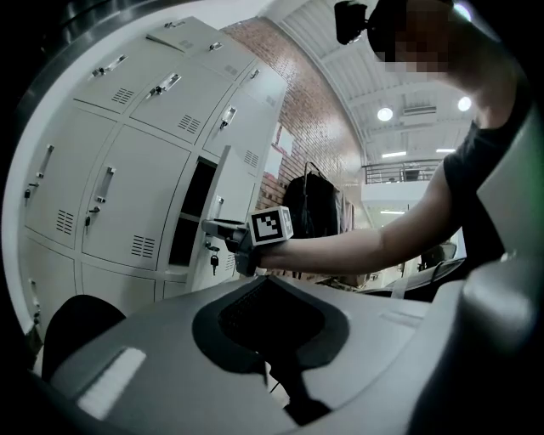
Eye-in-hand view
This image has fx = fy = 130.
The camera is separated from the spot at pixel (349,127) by 3.37 meters.
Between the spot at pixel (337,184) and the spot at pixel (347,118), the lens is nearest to the spot at pixel (337,184).
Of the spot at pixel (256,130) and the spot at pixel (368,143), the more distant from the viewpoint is the spot at pixel (368,143).
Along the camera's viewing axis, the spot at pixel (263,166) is 0.58 meters out.
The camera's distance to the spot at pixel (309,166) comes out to 1.26 meters.
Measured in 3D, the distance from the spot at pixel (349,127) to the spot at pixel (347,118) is 0.33 meters.
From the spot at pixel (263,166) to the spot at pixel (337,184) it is 2.11 meters.
